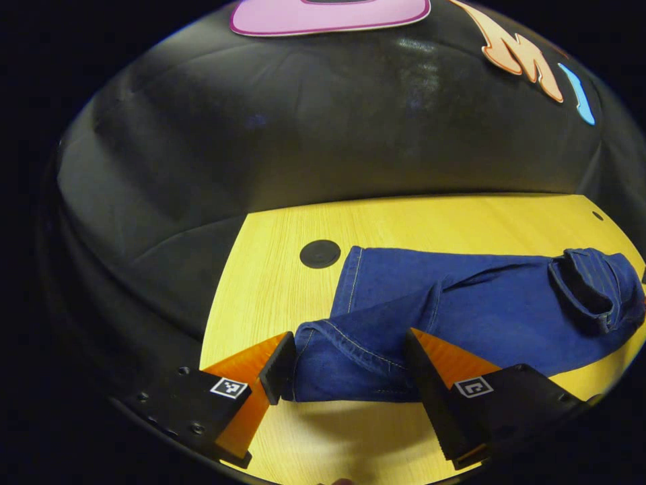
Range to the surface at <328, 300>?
Roughly 21.9 centimeters

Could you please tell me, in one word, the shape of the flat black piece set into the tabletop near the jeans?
Round

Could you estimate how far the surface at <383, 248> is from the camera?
Roughly 26.8 centimeters

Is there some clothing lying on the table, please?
Yes, there is.

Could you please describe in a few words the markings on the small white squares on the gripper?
Black-and-white blocky code patterns

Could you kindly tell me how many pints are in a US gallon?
There are eight pints in a US gallon.

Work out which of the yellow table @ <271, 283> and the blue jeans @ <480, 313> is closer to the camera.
The blue jeans

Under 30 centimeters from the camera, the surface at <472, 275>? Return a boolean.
True

